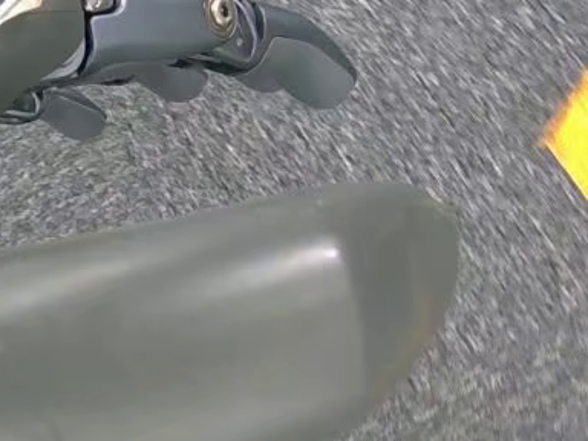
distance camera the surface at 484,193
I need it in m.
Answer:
That's 0.692 m.
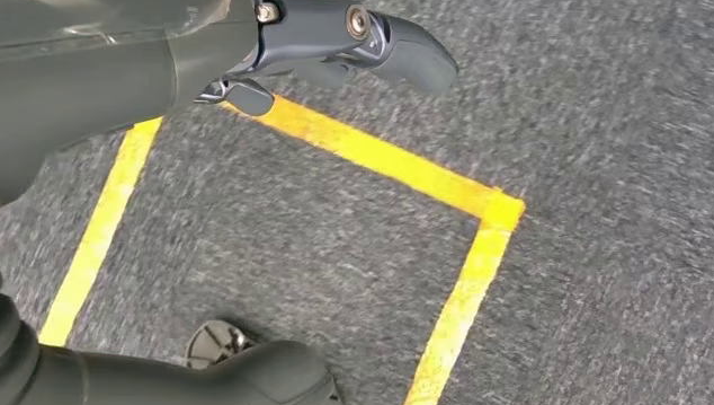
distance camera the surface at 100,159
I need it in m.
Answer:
That's 0.697 m.
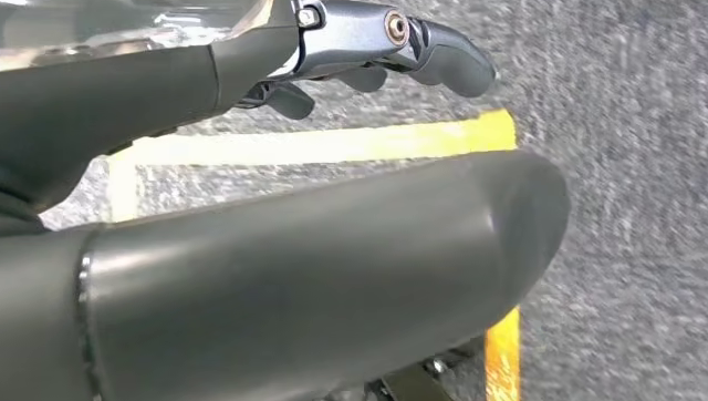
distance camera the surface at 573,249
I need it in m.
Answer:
That's 0.655 m.
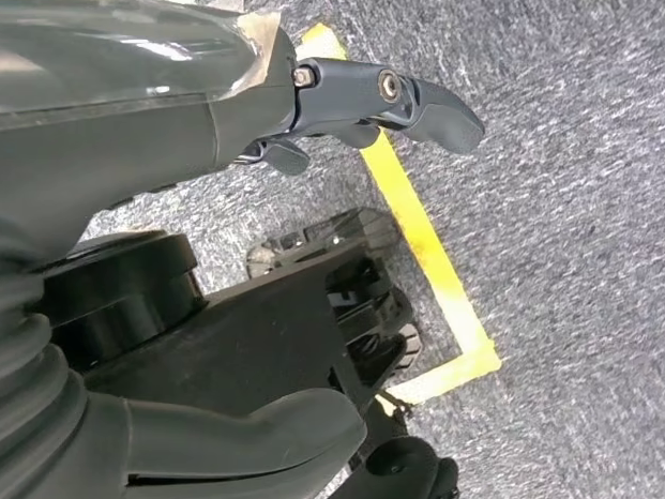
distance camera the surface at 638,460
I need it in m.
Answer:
That's 0.755 m.
